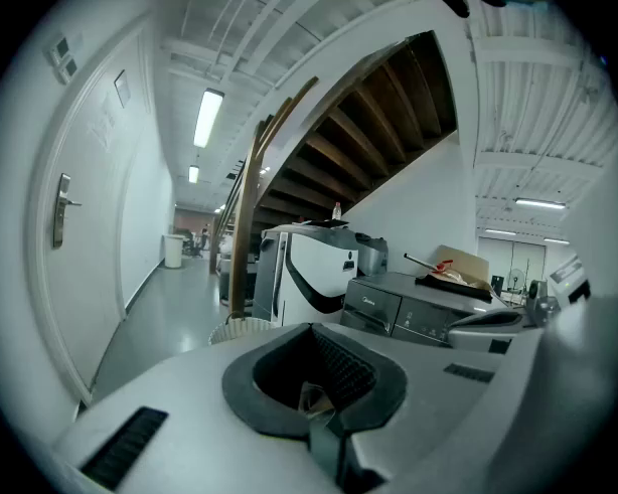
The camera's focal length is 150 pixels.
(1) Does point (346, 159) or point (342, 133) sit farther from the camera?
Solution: Point (346, 159).
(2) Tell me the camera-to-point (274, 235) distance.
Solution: Roughly 103.2 centimetres.
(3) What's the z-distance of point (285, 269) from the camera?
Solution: Roughly 92.0 centimetres.
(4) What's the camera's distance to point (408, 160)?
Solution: Roughly 151.4 centimetres.
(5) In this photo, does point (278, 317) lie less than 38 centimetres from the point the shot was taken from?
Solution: No.
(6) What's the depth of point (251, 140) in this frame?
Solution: Roughly 214.4 centimetres.
